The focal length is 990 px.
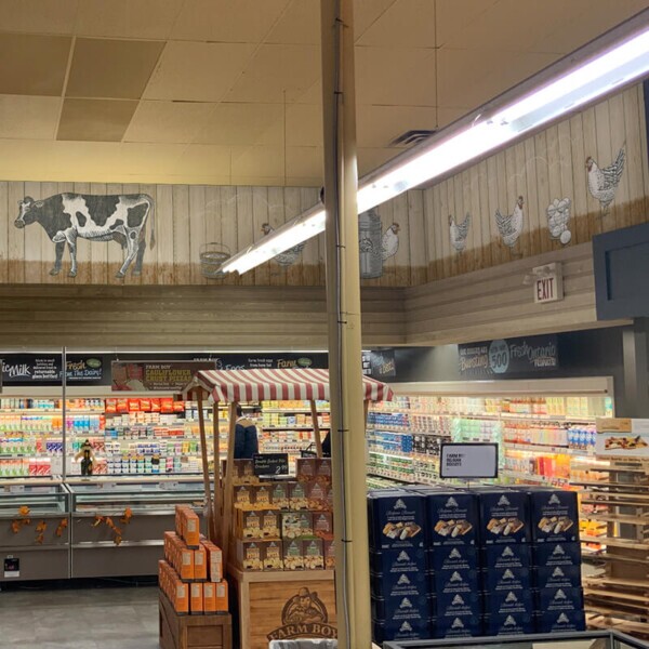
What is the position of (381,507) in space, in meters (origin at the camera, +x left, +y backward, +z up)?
(-0.23, -4.09, -0.76)

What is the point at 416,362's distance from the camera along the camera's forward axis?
13.0m

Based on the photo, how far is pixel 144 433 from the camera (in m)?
13.5

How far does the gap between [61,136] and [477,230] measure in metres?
4.27

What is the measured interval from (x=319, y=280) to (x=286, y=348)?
3.21 ft

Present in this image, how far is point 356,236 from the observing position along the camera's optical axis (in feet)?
14.5

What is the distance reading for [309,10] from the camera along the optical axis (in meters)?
5.88

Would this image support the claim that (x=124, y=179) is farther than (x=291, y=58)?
Yes

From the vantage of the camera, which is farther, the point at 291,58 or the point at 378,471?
the point at 378,471

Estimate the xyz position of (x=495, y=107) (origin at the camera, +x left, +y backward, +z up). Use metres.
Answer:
(-0.70, -4.03, 0.88)

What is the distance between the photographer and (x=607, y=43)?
3383 millimetres

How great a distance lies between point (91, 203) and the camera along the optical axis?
34.7 feet

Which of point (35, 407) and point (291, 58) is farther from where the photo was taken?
point (35, 407)

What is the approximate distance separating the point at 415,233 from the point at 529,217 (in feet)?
8.19

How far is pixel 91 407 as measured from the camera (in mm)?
13320

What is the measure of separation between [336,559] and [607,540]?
3.80 meters

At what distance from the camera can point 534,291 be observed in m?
8.88

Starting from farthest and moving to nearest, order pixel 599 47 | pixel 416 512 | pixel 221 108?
pixel 221 108 > pixel 416 512 > pixel 599 47

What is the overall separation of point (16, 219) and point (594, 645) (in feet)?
27.1

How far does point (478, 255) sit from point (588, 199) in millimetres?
2157

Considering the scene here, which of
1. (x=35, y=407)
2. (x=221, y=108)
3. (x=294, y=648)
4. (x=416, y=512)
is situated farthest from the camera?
(x=35, y=407)

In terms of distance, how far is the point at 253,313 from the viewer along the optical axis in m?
11.3

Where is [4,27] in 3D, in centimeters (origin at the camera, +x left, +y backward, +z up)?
(198, -612, 184)
